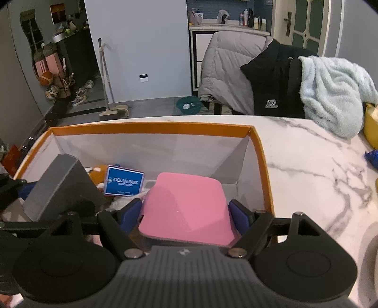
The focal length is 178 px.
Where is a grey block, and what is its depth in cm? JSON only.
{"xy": [58, 185], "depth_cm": 11.9}
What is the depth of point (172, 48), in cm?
138.7
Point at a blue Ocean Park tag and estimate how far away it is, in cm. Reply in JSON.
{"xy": [124, 181], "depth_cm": 22.3}
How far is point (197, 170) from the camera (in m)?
0.25
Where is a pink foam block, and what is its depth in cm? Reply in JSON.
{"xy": [186, 205], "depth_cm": 12.9}
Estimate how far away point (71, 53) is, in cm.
188.6
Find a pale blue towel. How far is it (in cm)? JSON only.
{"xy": [331, 89], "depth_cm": 33.6}
